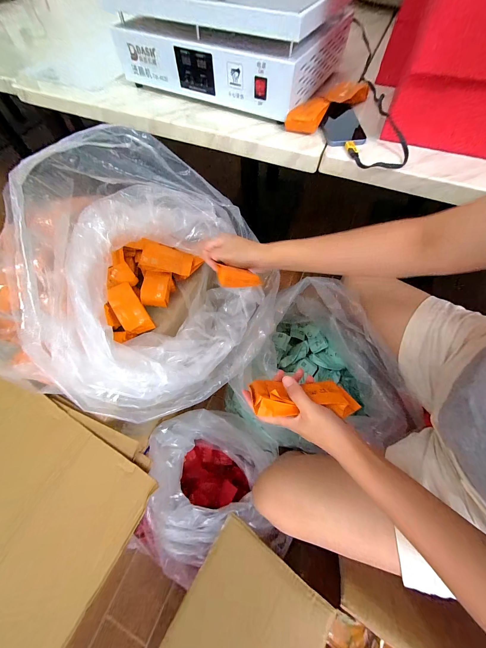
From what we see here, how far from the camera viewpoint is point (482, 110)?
35.4 cm

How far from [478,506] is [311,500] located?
218mm

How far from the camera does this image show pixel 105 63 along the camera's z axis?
112.3 centimetres

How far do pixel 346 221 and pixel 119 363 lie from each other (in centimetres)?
52.1

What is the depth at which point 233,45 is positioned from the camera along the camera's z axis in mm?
408

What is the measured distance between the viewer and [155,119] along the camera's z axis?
19.20 inches

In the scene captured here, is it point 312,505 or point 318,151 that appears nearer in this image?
point 312,505

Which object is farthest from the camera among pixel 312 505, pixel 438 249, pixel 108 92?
pixel 108 92

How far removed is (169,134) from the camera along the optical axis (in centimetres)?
50.5

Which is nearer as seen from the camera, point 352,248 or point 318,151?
point 352,248

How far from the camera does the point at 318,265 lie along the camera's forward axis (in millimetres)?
345

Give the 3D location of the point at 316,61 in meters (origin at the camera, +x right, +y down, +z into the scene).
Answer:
(0.146, -0.522, 0.453)

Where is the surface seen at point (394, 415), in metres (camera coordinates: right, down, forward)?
(0.368, 0.223, 0.556)

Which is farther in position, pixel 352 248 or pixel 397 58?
pixel 397 58

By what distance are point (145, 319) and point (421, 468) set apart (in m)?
0.556

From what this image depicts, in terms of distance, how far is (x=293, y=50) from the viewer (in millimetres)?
395

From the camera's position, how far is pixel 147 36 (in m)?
0.458

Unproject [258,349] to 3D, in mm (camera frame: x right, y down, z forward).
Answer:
(35, 58, 517)

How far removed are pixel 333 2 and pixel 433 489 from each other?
2.745ft

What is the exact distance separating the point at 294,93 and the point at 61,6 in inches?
56.90

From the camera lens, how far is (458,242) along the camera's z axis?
0.860 ft

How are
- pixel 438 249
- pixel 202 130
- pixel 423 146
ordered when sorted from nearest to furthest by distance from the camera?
pixel 438 249 → pixel 423 146 → pixel 202 130

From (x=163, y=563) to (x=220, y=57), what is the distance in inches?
42.50
